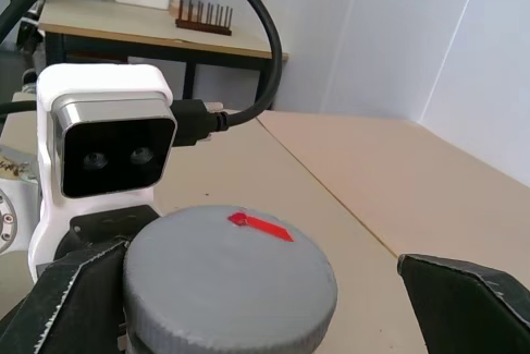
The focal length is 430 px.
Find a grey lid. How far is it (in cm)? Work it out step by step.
Location: (226, 300)
Edge pixels: (124, 291), (336, 291)
Size in the image = 336 - 124 = 212 px
Physical size ~ 4.4 cm
Distance = focal length * physical size / size in the image = 430 * 4.4 / 212 = 8.9 cm
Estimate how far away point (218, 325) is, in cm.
7.7
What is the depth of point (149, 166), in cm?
16.5
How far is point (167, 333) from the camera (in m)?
0.076
